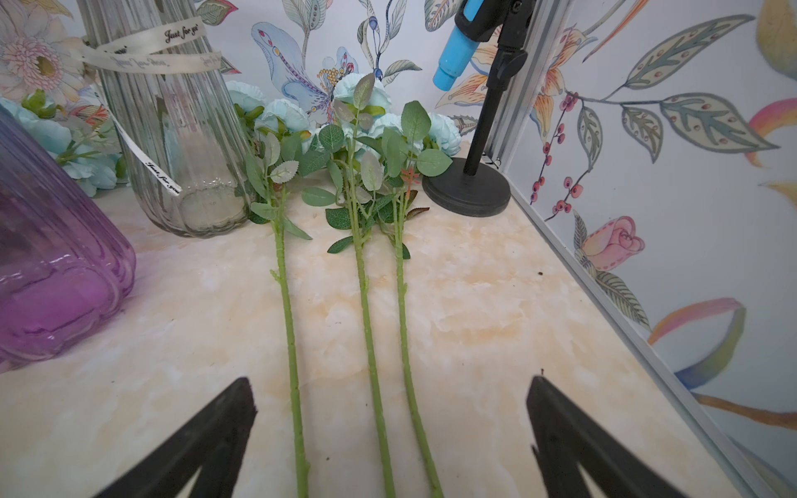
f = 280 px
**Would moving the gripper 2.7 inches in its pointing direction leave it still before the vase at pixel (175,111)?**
yes

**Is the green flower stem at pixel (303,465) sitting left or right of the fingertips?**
left

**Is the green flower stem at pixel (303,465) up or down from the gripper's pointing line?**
down

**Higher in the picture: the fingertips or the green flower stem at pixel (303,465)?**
the fingertips

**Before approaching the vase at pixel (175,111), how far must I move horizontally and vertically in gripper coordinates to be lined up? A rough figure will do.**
15 centimetres to the left, 8 centimetres up

